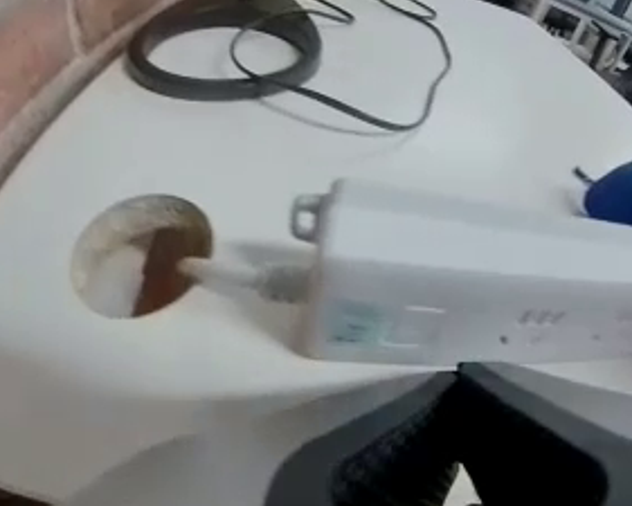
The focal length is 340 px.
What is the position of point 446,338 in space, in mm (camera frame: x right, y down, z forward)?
(45, 33, 118)

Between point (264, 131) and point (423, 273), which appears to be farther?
point (264, 131)

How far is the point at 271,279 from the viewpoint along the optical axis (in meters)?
0.138

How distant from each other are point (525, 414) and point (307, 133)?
17.6cm

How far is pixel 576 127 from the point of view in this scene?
0.803ft

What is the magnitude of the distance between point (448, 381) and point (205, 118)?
185 millimetres

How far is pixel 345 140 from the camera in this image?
194mm

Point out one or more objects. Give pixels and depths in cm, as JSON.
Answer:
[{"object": "strip", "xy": [495, 291], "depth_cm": 8.6}]

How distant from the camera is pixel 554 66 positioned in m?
0.350

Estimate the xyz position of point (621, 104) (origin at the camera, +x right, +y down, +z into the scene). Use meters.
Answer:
(0.416, -0.207, 0.314)

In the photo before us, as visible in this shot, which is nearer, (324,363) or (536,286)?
(536,286)

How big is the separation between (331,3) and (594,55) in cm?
194.8

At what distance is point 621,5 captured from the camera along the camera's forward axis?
210.1 cm

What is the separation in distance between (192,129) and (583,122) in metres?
0.346

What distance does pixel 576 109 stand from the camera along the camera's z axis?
271mm

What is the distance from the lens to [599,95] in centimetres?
31.3

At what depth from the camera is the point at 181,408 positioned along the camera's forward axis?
111 mm

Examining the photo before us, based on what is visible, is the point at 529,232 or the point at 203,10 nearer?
the point at 529,232
